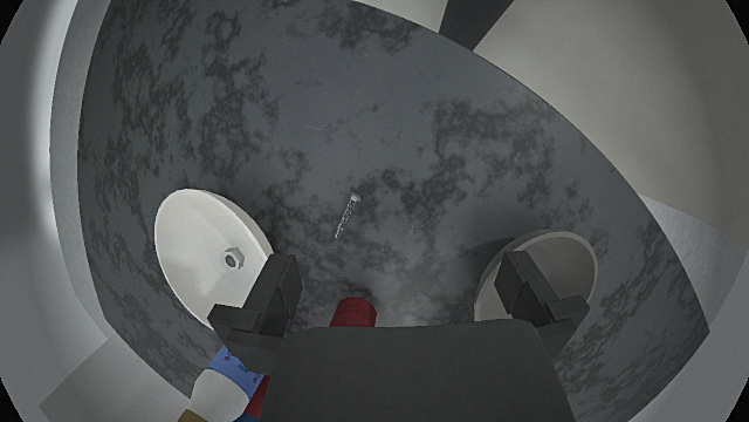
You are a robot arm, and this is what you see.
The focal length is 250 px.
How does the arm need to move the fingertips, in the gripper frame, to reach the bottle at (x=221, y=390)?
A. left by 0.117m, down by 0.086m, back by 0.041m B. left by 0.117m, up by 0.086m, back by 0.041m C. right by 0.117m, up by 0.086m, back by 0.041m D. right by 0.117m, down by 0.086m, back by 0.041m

A

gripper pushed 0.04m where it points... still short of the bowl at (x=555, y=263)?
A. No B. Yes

A

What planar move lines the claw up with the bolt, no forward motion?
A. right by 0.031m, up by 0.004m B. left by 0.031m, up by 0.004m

B

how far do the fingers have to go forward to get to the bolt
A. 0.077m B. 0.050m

B

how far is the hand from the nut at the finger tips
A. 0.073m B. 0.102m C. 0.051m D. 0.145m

D

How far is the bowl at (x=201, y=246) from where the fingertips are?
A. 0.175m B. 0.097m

A

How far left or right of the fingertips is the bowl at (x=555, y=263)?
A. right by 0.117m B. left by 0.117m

A

